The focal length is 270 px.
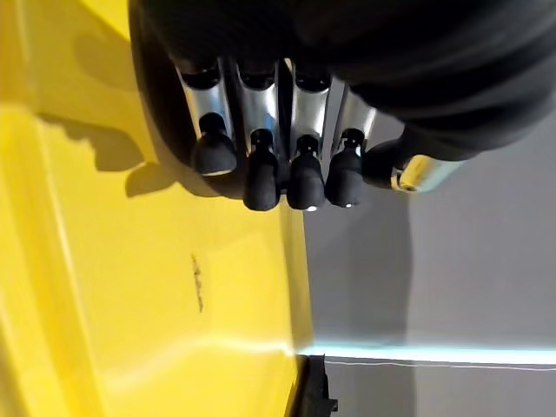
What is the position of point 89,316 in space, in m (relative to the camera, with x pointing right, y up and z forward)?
(-0.082, -0.039, 0.114)

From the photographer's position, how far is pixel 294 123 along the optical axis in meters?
0.112

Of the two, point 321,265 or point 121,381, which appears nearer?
point 121,381

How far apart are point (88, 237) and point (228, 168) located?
2.60 inches

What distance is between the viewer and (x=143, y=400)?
14.2 centimetres

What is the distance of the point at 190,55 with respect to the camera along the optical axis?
0.242ft

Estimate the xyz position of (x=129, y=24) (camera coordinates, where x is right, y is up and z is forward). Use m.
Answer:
(-0.077, 0.099, 0.136)

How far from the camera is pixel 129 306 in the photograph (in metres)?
0.134

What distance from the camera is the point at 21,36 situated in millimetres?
92

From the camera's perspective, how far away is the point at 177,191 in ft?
0.555

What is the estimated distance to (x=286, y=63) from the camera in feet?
0.358

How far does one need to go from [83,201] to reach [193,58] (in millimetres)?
78

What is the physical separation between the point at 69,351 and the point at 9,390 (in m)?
0.021

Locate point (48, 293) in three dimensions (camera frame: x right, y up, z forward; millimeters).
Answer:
(-86, -26, 99)

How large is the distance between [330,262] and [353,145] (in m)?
0.631

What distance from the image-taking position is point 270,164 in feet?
0.350

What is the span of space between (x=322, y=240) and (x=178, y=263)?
574 mm

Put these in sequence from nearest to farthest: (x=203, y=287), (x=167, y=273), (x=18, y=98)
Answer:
(x=18, y=98) < (x=167, y=273) < (x=203, y=287)

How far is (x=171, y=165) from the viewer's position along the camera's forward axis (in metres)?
0.164

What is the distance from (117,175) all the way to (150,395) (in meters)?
0.117

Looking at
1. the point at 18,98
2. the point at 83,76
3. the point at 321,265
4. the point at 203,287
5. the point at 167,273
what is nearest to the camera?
the point at 18,98

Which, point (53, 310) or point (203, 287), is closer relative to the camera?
point (53, 310)
